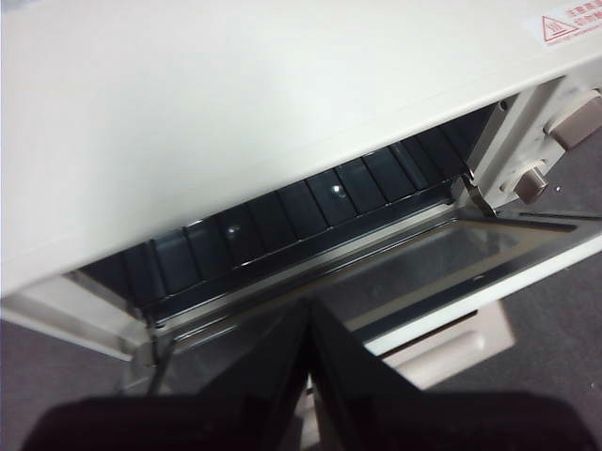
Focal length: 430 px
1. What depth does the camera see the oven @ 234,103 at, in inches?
8.3
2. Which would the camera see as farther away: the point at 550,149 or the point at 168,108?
point at 550,149
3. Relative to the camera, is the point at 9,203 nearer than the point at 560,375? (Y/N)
Y
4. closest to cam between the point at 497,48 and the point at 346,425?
point at 346,425
